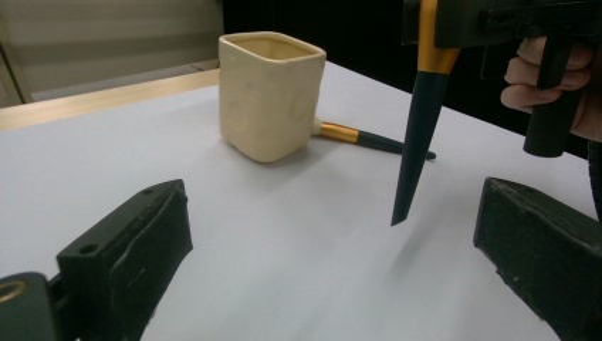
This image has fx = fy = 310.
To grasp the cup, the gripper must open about 9.6cm.
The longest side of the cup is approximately 13.5cm.
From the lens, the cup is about 25.3cm away.
